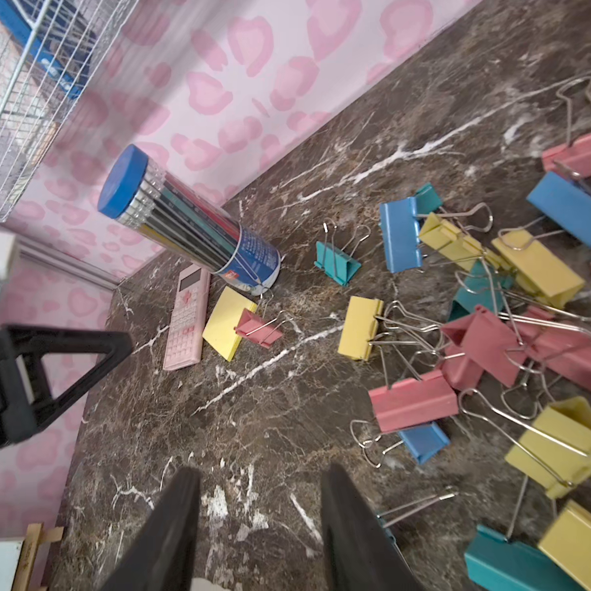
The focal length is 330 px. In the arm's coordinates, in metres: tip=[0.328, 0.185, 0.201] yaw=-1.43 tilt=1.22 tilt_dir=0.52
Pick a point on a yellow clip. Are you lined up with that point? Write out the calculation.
Yellow clip: at (568, 421)
Where the gripper would land if lowered straight down: (474, 514)
Error right in the picture: about 0.066 m
Error up in the picture: about 0.032 m
Picture right, in the arm's axes = (cos(yaw), sin(yaw)) = (cos(-1.43), sin(-1.43)) = (0.140, -0.990)
Picture up, in the arm's axes = (-sin(yaw), cos(yaw)) = (0.990, 0.140)
Move = error right * picture right + error up * picture up = 0.066 * (0.140, -0.990) + 0.032 * (0.990, 0.140) = (0.041, -0.061) m
New position = tip + move = (0.328, 0.185) + (0.041, -0.061) = (0.369, 0.124) m
Distance to move = sqrt(0.041^2 + (-0.061)^2) = 0.073 m
Lined up (within 0.02 m)? 0.073 >= 0.02, so no
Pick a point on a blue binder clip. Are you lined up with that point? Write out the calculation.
Blue binder clip: at (564, 200)
Where the gripper would land if lowered straight down: (474, 514)
Error right in the picture: about 0.113 m
Error up in the picture: about 0.154 m
Picture right, in the arm's axes = (cos(yaw), sin(yaw)) = (cos(-1.43), sin(-1.43)) = (0.140, -0.990)
Picture up, in the arm's axes = (-sin(yaw), cos(yaw)) = (0.990, 0.140)
Move = error right * picture right + error up * picture up = 0.113 * (0.140, -0.990) + 0.154 * (0.990, 0.140) = (0.168, -0.090) m
New position = tip + move = (0.328, 0.185) + (0.168, -0.090) = (0.496, 0.095) m
Distance to move = sqrt(0.168^2 + (-0.090)^2) = 0.191 m
Lined up (within 0.02 m)? 0.191 >= 0.02, so no
